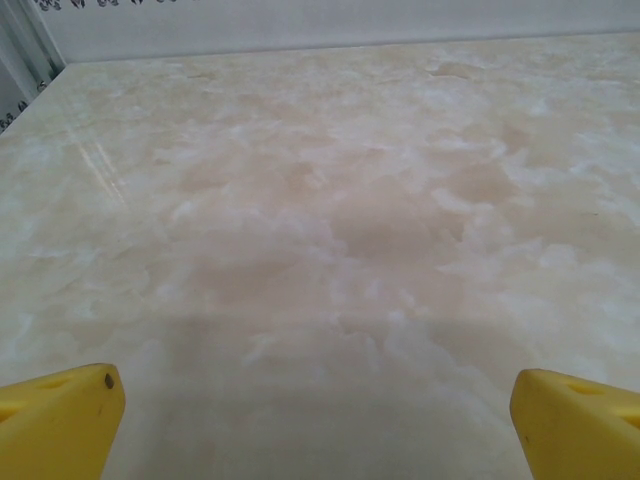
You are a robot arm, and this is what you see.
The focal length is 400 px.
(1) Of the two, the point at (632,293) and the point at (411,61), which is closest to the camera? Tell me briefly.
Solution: The nearer one is the point at (632,293).
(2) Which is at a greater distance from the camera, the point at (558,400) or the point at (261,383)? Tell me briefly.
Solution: That's the point at (261,383).
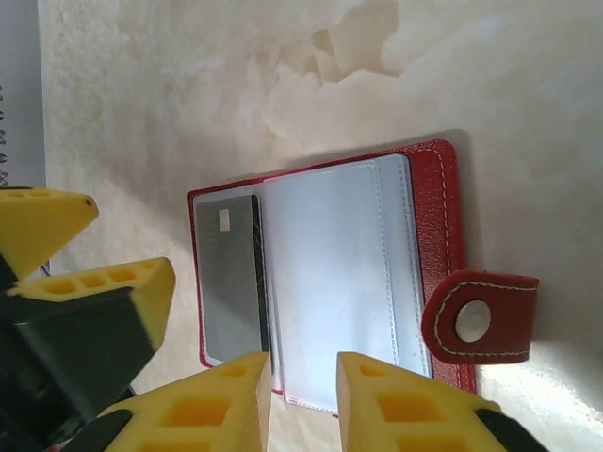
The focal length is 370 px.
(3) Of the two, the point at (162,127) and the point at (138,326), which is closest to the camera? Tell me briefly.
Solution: The nearer one is the point at (138,326).
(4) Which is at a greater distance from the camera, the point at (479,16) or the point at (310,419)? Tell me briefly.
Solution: That's the point at (310,419).
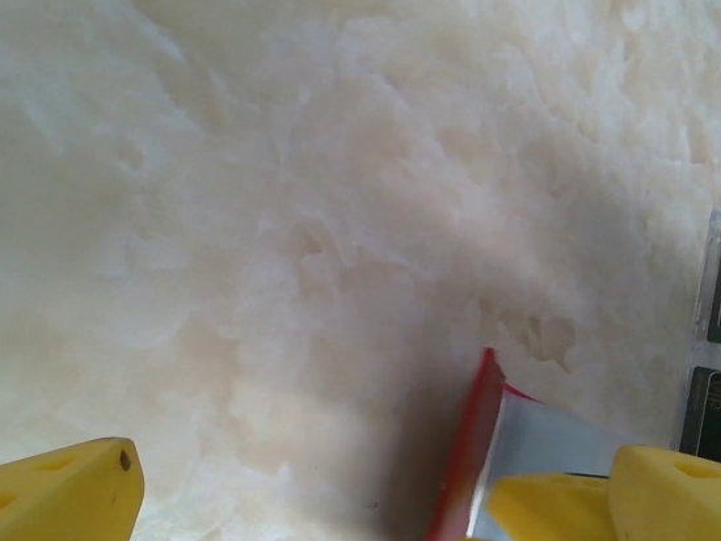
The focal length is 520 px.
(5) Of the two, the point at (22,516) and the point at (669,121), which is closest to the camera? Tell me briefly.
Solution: The nearer one is the point at (22,516).
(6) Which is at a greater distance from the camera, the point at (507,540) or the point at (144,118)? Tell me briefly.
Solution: That's the point at (507,540).
